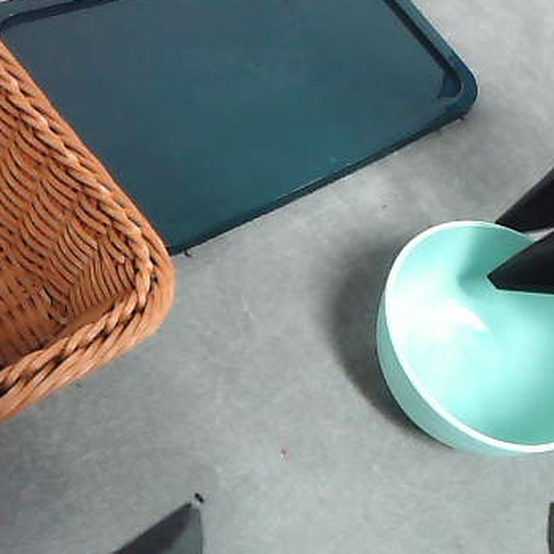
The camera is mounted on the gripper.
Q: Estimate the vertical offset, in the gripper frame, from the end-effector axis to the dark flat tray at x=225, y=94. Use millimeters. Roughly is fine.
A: 62 millimeters up
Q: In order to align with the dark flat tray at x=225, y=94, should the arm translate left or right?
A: left
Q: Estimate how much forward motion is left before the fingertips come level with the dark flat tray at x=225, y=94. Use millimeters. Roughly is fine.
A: 327 millimeters
